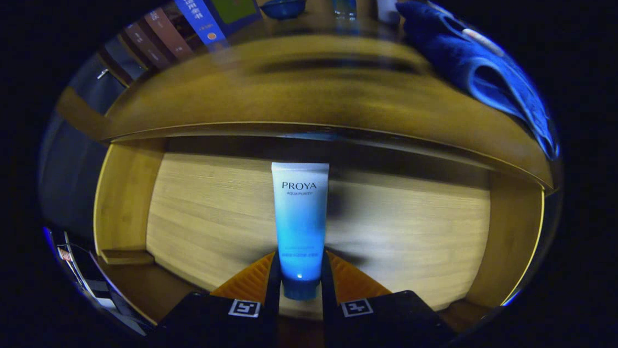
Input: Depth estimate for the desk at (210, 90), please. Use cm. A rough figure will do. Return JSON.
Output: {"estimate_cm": 8}
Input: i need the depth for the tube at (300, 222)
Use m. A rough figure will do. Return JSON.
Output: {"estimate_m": 0.11}
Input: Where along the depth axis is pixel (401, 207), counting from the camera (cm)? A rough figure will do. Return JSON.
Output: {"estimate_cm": 16}
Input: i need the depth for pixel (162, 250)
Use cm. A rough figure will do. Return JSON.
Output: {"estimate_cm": 18}
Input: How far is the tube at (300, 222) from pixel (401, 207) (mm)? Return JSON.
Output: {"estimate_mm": 113}
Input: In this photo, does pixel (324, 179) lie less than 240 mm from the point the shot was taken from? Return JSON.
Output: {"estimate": true}
